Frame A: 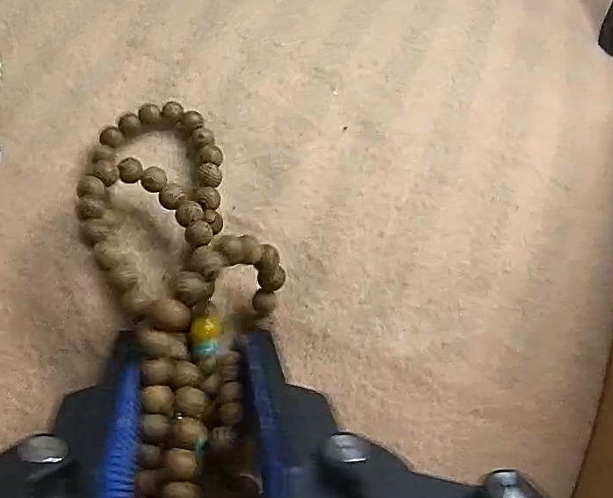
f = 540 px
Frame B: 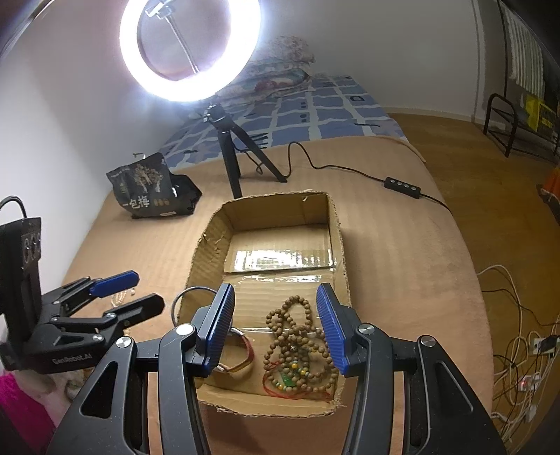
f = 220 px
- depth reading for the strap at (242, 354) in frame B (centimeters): 22.1
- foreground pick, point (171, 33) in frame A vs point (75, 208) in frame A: point (75, 208) in frame A
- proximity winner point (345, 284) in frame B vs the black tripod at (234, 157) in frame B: point (345, 284) in frame B
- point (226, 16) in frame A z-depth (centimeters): 16.8
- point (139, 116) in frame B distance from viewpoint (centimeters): 74.1
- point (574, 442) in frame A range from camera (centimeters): 13.1
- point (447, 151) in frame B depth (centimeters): 88.3
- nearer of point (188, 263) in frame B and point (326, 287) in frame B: point (326, 287) in frame B
